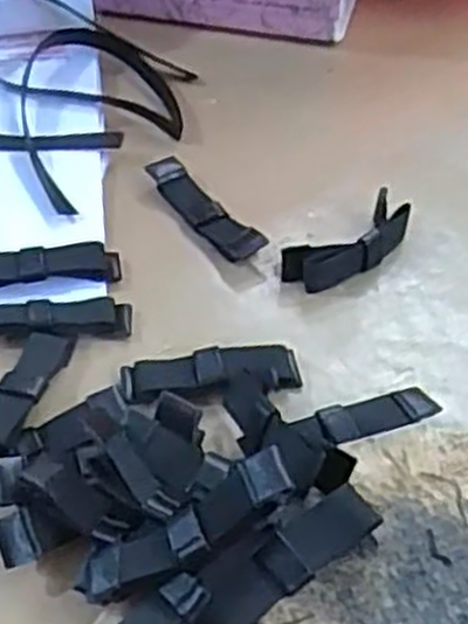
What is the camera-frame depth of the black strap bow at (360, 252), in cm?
37.9
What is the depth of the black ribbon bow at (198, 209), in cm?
40.7
